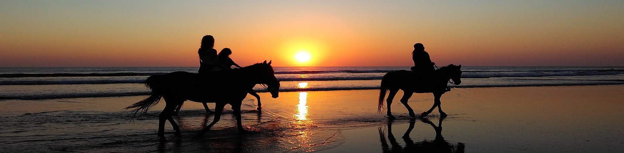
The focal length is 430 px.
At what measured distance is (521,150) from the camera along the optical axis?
17.9ft

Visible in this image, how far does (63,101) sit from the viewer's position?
41.3 ft

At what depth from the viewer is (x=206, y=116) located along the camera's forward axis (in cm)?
929

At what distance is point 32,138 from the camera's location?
20.5ft

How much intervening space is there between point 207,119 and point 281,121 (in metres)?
1.53

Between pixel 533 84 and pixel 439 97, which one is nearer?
pixel 439 97

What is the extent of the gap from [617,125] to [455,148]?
400 centimetres

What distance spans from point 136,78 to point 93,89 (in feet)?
44.8

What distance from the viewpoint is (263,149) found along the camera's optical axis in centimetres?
561

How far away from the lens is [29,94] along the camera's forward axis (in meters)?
15.2

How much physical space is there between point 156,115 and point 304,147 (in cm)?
483

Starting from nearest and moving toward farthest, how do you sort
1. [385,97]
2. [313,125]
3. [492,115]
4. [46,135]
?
[46,135] < [313,125] < [492,115] < [385,97]

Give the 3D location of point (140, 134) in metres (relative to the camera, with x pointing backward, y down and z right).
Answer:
(-6.69, 0.91, -2.68)

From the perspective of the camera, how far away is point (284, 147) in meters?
5.67

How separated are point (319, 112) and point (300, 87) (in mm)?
10309

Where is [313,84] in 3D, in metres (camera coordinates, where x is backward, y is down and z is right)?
(-23.09, 0.44, 0.11)

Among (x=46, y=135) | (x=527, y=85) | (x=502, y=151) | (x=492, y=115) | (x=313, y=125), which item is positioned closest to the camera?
(x=502, y=151)

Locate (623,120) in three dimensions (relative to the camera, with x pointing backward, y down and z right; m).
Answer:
(-8.17, 0.85, 5.95)

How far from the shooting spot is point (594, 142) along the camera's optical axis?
6023 mm

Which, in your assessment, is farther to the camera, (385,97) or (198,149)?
(385,97)

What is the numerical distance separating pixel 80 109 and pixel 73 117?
6.30ft

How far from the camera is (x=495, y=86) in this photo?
2111 centimetres

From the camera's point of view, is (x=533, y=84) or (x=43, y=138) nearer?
(x=43, y=138)
